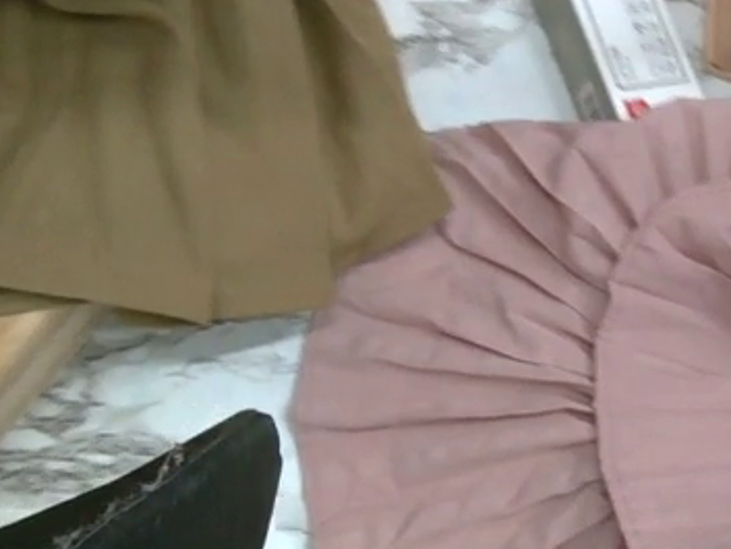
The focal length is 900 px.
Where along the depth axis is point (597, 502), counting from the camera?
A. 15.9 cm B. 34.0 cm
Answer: B.
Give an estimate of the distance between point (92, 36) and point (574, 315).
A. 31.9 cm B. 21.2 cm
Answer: B.
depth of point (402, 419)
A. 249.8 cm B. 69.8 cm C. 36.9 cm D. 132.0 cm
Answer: C.
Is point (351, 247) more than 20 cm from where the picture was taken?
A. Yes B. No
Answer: A.
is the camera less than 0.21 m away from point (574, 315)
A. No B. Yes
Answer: A.
